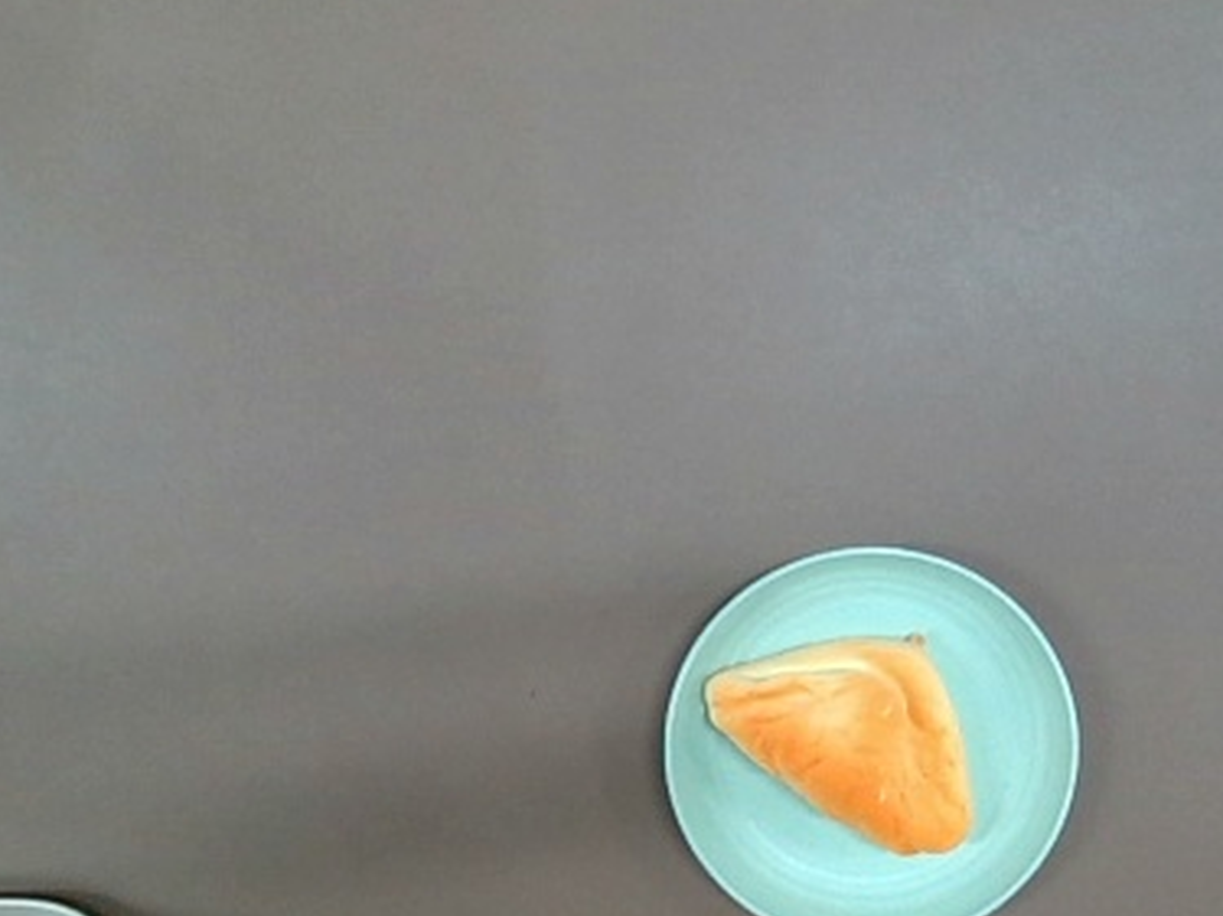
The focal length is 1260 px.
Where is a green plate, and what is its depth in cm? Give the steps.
Position in the image: (803, 871)
Edge pixels: (666, 748), (1077, 748)
Size in pixels = 1077 - 666 = 411 px
Physical size ≈ 20.0 cm
Distance = focal length · physical size / size in pixels = 1260 · 20.0 / 411 = 61.3 cm
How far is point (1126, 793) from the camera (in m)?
0.628
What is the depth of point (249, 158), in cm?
60.2
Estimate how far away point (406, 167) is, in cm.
60.2
